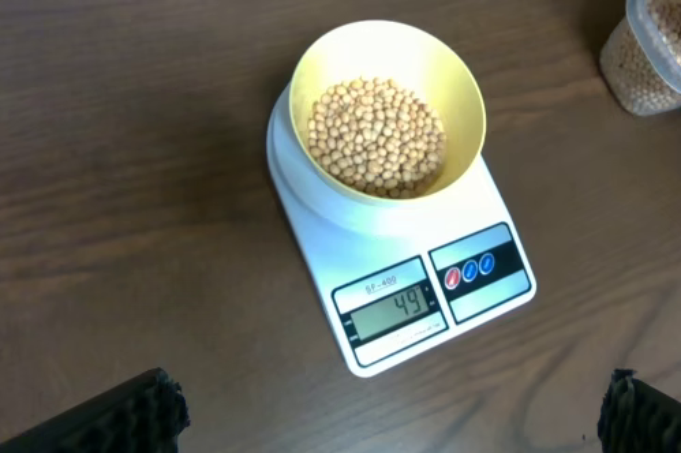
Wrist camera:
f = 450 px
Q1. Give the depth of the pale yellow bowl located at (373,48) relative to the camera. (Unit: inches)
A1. About 11.3 inches.

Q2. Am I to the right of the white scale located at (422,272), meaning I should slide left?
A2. No.

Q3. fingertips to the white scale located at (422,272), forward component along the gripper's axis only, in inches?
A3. About 7.8 inches.

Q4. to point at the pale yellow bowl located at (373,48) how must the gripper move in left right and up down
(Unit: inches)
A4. 0.6 inches to the left; 2.4 inches up.

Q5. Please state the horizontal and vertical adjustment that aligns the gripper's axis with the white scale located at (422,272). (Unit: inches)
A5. 0.7 inches to the right; 3.1 inches down.

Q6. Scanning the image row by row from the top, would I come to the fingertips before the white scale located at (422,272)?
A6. No.

